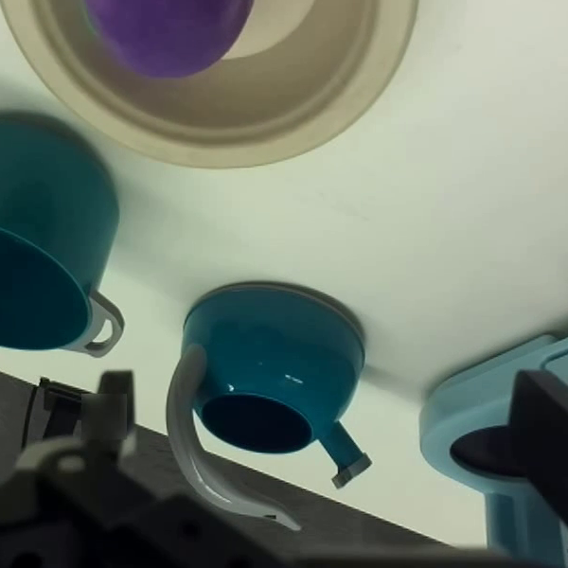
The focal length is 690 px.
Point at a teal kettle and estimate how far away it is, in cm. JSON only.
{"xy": [274, 354], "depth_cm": 40.7}
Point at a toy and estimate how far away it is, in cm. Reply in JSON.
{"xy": [171, 19], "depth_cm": 21.9}
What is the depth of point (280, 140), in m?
0.293
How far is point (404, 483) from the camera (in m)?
0.632
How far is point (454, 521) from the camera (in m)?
0.672
